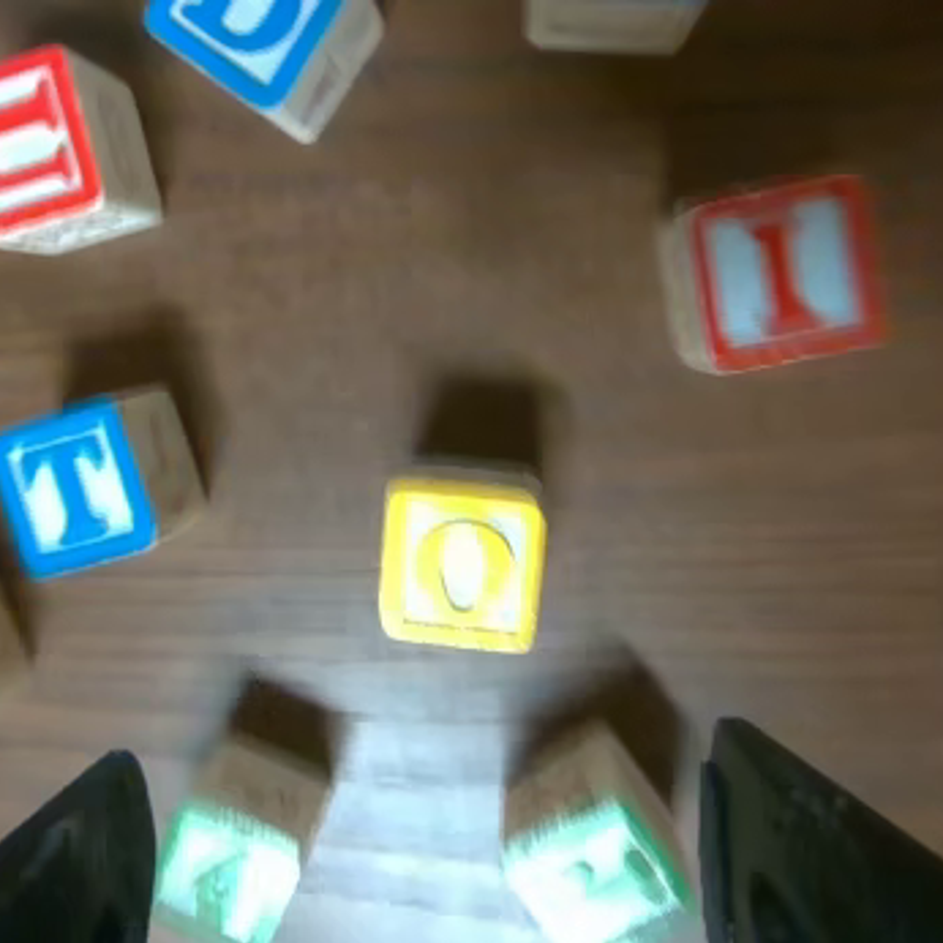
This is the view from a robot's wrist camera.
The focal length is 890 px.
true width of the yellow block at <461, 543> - 3.0 centimetres
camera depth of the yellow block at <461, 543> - 16.9 centimetres
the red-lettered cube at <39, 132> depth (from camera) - 16.6 centimetres
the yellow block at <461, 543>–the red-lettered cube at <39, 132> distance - 11.2 centimetres
